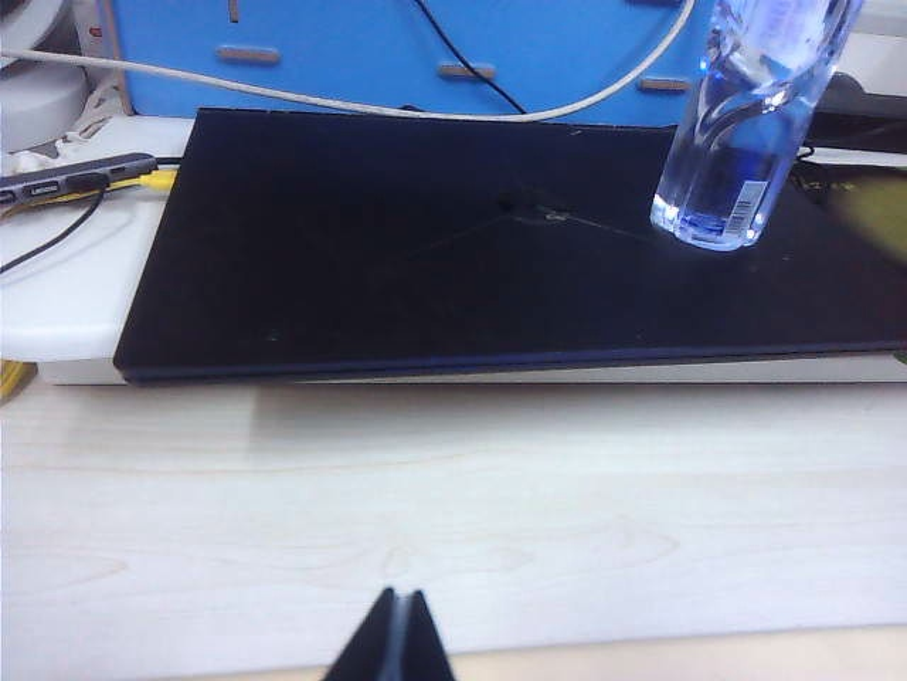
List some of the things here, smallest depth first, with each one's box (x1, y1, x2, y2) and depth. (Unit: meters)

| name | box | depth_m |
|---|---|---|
| clear plastic bottle | [650, 0, 863, 251] | 0.279 |
| black flat panel | [115, 109, 907, 382] | 0.286 |
| yellow cable | [1, 169, 177, 218] | 0.371 |
| blue plastic panel | [103, 0, 711, 126] | 0.465 |

